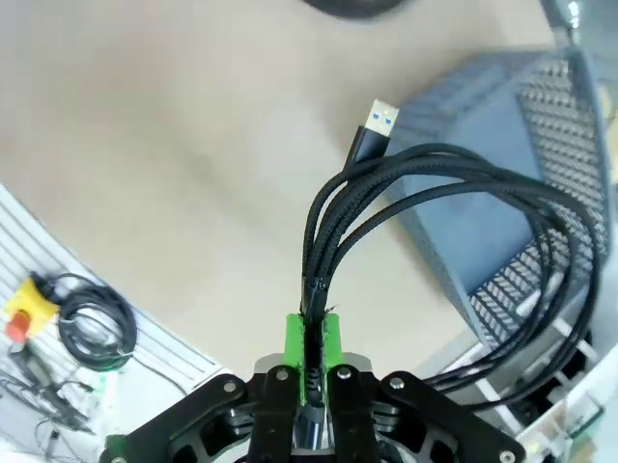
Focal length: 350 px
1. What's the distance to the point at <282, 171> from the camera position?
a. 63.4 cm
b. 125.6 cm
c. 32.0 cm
c
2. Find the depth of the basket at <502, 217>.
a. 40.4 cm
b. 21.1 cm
a
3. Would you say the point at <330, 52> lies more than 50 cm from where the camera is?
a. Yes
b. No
b
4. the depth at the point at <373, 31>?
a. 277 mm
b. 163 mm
a
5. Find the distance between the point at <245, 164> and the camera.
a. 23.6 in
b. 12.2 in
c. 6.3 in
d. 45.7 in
b
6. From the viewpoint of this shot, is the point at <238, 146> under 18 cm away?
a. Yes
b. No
b
